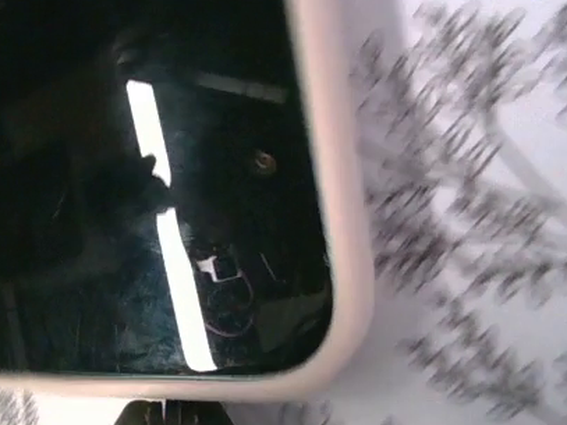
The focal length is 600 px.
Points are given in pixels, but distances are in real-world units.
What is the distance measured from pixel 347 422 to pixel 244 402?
1.5 centimetres

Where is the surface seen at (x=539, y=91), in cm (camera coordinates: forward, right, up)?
(7.7, 2.9, 1.4)

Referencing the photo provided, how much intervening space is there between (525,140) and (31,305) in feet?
0.264

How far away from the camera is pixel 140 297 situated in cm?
9.3

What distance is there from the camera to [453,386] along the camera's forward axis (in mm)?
83

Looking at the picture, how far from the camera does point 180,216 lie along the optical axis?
0.089 meters

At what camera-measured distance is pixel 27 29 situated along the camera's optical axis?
9.6 centimetres

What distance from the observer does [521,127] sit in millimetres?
78

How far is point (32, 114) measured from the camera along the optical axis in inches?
3.80

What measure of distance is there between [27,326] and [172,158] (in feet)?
0.141

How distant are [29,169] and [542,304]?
0.079 m

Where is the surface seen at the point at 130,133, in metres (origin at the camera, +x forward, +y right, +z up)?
(0.091, -0.024, 0.012)

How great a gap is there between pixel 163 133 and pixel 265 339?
3.4 centimetres

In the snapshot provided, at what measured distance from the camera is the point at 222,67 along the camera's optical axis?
0.085 m

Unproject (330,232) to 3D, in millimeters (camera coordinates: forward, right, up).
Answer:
(82, 6, -3)

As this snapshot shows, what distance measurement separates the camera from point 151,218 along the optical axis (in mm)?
91

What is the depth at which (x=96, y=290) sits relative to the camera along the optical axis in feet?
0.313

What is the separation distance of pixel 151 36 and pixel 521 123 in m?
0.051
